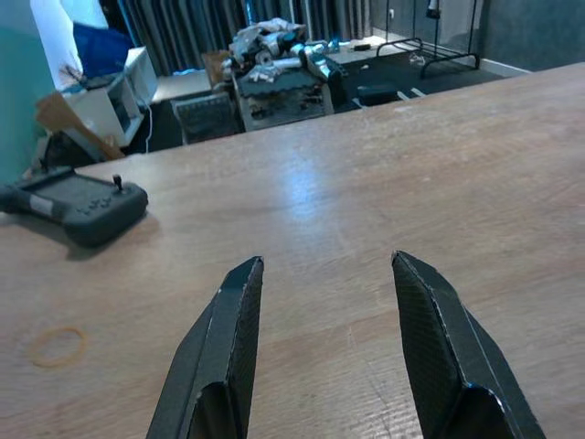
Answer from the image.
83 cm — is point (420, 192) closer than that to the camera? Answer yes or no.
Yes
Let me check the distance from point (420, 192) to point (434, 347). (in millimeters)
308 mm
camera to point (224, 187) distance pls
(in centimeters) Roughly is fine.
43 cm
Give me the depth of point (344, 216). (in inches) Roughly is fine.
14 in
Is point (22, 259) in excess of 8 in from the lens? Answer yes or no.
Yes
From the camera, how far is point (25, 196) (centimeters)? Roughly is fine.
43 cm
